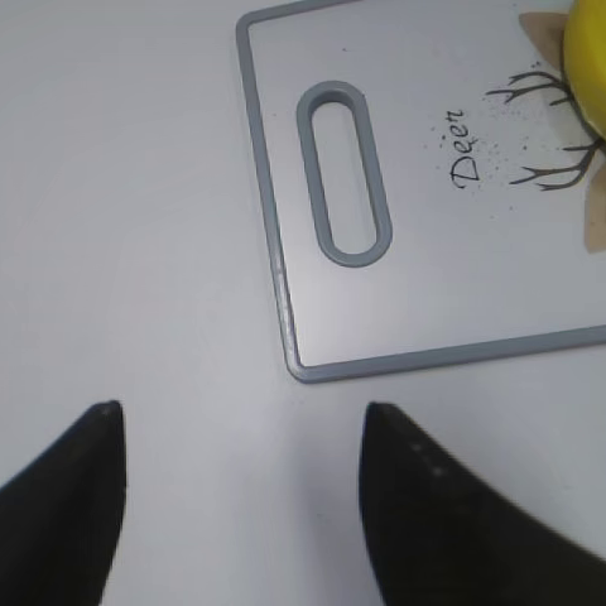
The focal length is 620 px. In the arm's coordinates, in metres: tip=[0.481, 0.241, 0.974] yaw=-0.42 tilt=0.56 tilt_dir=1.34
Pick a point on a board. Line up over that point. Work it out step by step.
Board: at (429, 251)
Where the gripper would land: (280, 418)
Error right in the image ~ 0.080 m
Error up in the image ~ 0.090 m
Image right, in the arm's axes = (cos(yaw), sin(yaw)) = (cos(-0.42), sin(-0.42)) = (0.913, -0.408)
Image up, in the arm's axes = (-sin(yaw), cos(yaw)) = (0.408, 0.913)
Move = error right * image right + error up * image up = 0.080 * (0.913, -0.408) + 0.090 * (0.408, 0.913) = (0.110, 0.050) m
Target = tip + move = (0.481, 0.241) + (0.110, 0.050) = (0.591, 0.291) m
Distance to move = sqrt(0.110**2 + 0.050**2) = 0.121 m
Lined up to begin with (within 0.02 m)? 0.121 >= 0.02, so no
